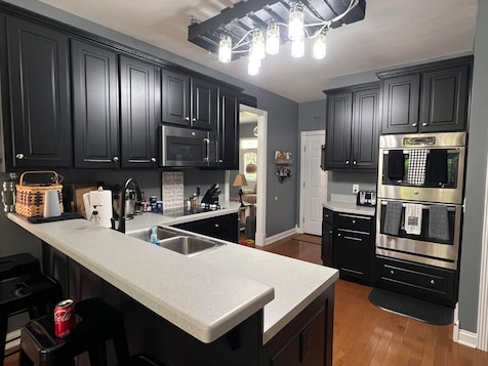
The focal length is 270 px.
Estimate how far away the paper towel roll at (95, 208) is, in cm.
199.3
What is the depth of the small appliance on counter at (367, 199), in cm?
389.6
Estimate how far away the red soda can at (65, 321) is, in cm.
106.2
